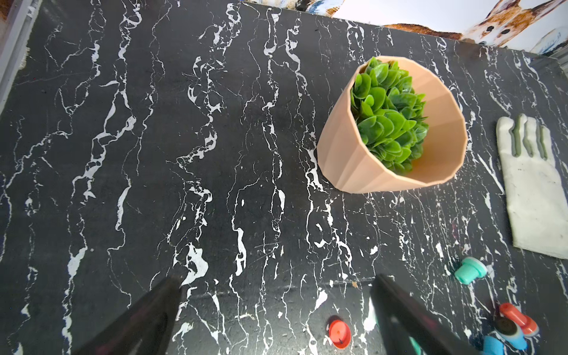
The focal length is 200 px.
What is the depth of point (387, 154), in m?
0.198
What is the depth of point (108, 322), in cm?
20.4
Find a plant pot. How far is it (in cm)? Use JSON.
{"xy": [350, 166], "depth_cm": 21.0}
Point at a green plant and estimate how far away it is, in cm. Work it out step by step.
Position in the image: (387, 107)
Edge pixels: (360, 73), (421, 154)
Apparent span = sqrt((421 - 360)^2 + (154 - 73)^2) = 101 px
Physical span: about 10.3 cm
Distance from the camera = focal length * physical span / apparent span = 200 * 10.3 / 101 = 20.4 cm
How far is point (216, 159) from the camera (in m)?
0.269
